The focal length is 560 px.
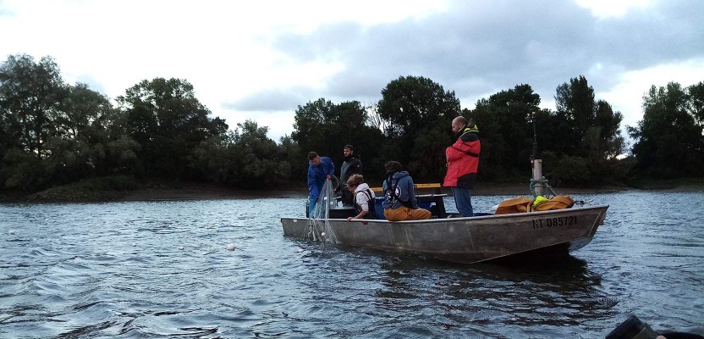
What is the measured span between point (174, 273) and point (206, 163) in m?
50.9

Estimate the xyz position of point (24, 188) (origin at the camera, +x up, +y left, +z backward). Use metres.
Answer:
(-1.79, 30.80, -52.47)

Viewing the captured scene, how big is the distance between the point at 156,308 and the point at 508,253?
541cm

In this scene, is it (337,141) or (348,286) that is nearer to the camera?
(348,286)

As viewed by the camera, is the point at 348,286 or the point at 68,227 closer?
the point at 348,286

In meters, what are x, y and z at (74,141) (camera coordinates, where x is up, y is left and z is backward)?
(2.73, 26.75, -53.75)

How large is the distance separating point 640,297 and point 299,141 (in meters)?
64.5

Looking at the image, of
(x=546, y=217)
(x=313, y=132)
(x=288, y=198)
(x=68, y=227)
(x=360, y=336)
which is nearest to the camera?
(x=360, y=336)

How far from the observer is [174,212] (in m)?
31.4

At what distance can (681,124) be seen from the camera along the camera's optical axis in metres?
71.7

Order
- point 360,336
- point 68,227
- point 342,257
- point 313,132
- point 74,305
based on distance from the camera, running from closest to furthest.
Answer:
1. point 360,336
2. point 74,305
3. point 342,257
4. point 68,227
5. point 313,132

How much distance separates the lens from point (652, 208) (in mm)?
26469

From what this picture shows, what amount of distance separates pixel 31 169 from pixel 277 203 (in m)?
26.4

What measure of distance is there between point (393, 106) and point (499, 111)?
1624 cm

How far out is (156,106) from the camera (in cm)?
7000

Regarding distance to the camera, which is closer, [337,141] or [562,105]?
[337,141]

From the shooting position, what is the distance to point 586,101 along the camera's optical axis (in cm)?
7312

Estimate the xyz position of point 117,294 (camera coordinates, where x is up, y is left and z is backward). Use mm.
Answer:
(-1760, 3312, -7879)

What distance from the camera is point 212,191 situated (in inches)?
2269

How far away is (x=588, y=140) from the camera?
216 ft

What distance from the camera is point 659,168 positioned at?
6806 centimetres

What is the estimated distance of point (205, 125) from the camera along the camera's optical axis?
224ft

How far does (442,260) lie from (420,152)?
51775 mm
